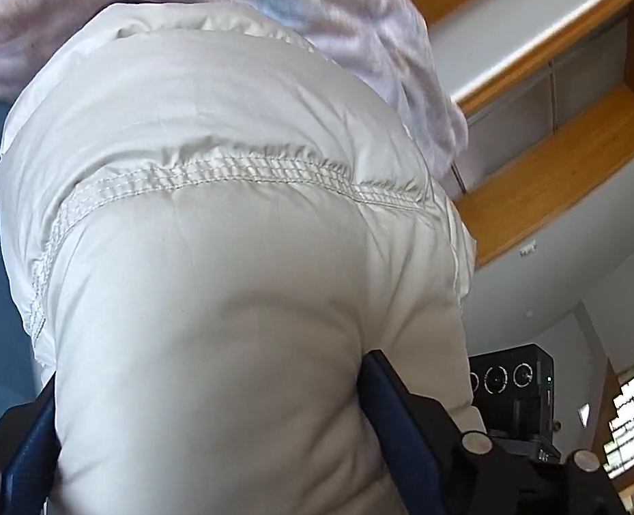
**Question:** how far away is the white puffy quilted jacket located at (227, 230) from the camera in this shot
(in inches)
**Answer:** about 3.7in

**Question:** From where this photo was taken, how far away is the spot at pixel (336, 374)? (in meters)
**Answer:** about 0.100m

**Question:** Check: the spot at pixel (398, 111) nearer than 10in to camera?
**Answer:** no

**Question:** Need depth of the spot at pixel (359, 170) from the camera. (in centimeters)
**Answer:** about 12.5cm

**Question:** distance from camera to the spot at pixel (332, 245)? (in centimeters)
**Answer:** about 10.7cm

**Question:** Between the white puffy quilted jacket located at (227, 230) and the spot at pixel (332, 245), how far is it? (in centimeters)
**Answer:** about 2.7cm

